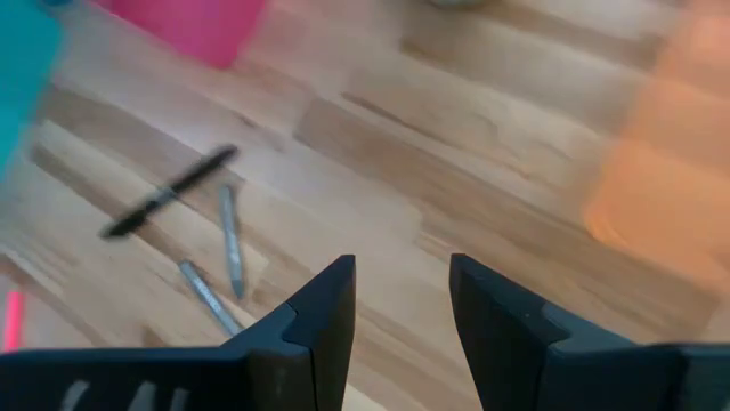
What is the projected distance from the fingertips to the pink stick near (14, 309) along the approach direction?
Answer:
I'd say 185 millimetres.
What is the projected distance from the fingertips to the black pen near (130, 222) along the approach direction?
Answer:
I'd say 191 millimetres.
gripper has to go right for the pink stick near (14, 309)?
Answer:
No
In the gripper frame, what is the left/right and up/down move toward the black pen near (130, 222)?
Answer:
It's 217 millimetres left and 66 millimetres down.
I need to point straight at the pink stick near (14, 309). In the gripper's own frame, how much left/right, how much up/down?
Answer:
Move 340 millimetres left and 151 millimetres down.
